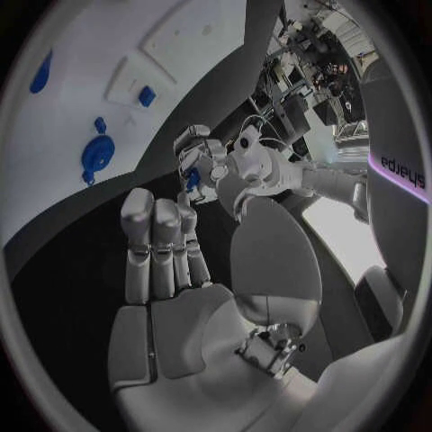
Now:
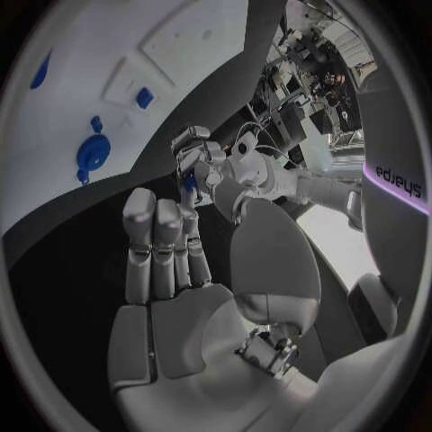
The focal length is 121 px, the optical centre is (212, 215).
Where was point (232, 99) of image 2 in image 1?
[234, 93]
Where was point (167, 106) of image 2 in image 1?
[170, 103]
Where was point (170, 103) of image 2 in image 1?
[172, 101]
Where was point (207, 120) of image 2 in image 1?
[209, 115]
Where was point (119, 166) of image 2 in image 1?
[123, 166]
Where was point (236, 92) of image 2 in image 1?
[237, 86]
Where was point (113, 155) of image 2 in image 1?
[118, 155]
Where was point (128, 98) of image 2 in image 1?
[130, 97]
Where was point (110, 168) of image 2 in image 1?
[114, 168]
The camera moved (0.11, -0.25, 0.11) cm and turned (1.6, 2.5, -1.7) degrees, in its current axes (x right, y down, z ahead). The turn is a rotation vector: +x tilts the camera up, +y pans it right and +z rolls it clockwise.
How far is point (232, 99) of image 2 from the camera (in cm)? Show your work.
Same point in image 1: (234, 93)
Lens distortion: too large to triangulate
Estimated depth ≈ 39.3 cm
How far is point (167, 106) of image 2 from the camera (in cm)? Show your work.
Same point in image 1: (170, 103)
Lens distortion: too large to triangulate
Estimated depth ≈ 20.4 cm
